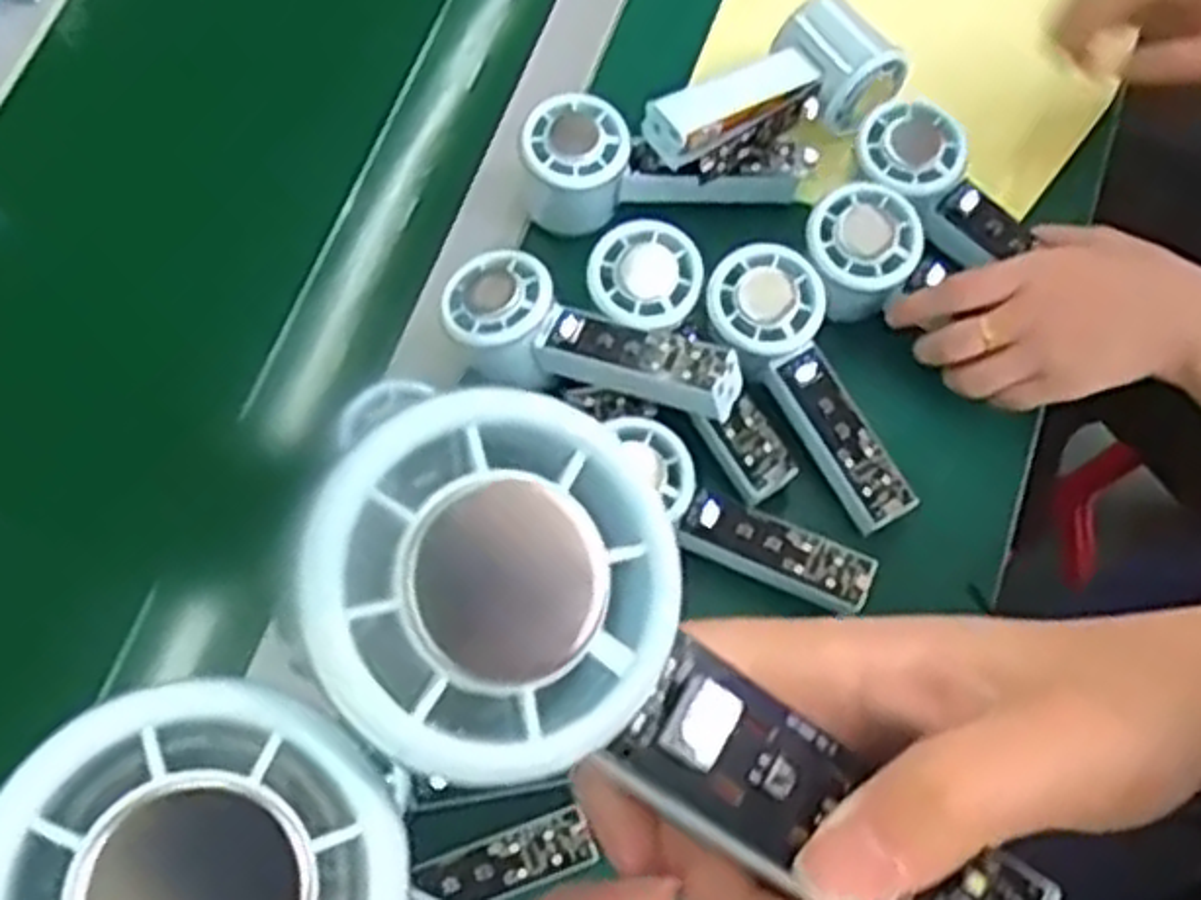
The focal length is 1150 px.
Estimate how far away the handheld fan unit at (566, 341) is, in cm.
57.3
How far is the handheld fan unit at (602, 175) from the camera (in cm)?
62.7
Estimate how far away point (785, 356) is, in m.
0.561
